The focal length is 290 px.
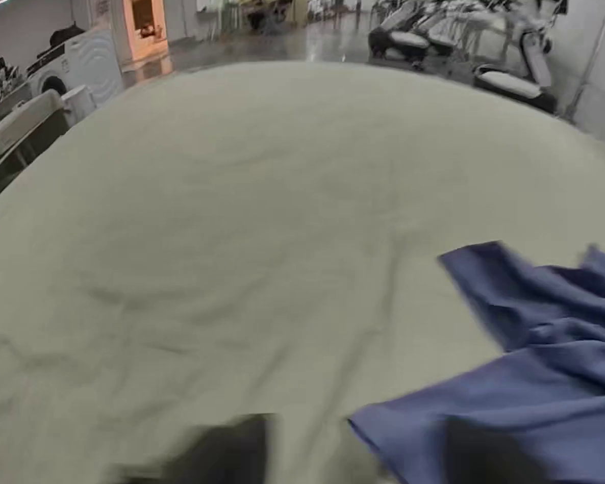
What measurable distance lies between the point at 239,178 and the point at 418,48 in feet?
11.92

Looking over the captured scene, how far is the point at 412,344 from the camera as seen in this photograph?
0.17 metres

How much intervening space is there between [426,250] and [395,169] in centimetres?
12.8

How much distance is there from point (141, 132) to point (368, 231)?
0.47 metres

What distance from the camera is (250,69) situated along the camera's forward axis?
29.35 inches

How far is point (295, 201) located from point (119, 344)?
19.7 centimetres

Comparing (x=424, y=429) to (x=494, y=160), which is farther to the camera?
(x=494, y=160)

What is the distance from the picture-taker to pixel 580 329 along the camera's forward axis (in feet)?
0.45

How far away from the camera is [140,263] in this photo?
23.9 cm

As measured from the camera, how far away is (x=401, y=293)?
0.20m

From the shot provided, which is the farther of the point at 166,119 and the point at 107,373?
the point at 166,119

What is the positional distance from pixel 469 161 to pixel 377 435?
0.36 m

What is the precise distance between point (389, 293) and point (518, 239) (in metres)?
0.16

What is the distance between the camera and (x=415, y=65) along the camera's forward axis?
2.74m

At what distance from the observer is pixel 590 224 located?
0.26m

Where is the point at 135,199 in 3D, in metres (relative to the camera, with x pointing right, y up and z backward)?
(-0.197, 0.056, -0.312)

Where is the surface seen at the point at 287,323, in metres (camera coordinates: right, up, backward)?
(-0.011, -0.054, -0.188)

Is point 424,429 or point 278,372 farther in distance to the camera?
point 278,372

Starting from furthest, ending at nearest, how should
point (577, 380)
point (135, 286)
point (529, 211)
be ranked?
point (529, 211) > point (135, 286) > point (577, 380)

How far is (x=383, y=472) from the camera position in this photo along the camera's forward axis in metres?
0.12

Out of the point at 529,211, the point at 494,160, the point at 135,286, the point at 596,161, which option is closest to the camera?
the point at 135,286

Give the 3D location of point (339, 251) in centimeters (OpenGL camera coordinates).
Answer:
(2.9, -0.7, -23.1)

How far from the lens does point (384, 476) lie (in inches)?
4.49
